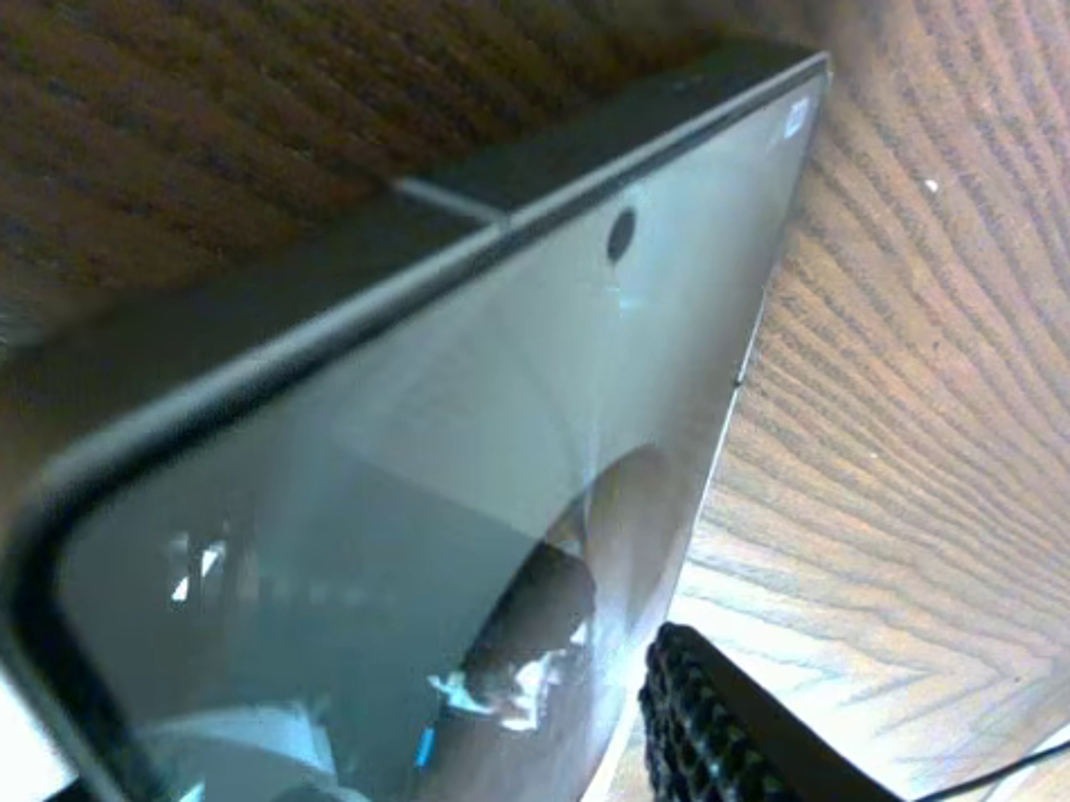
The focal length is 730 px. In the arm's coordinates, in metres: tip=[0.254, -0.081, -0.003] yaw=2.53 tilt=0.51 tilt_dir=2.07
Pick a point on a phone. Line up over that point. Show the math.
Phone: at (298, 510)
Going straight down, the gripper lands at: (471, 660)
Offset right in the image ≈ -0.018 m
Offset up in the image ≈ 0.038 m
Image right, in the arm's axes = (cos(yaw), sin(yaw)) = (cos(2.53), sin(2.53)) = (-0.819, 0.574)
Image up, in the arm's axes = (-sin(yaw), cos(yaw)) = (-0.574, -0.819)
Move = offset right · image right + offset up · image up = -0.018 · (-0.819, 0.574) + 0.038 · (-0.574, -0.819) = (-0.007, -0.041) m
Goal = tip + move = (0.254, -0.081) + (-0.007, -0.041) = (0.247, -0.122) m
Length of the move = √((-0.007)² + (-0.041)²) = 0.042 m
Lined up before the move (within 0.02 m)? 0.042 ≥ 0.02, so no
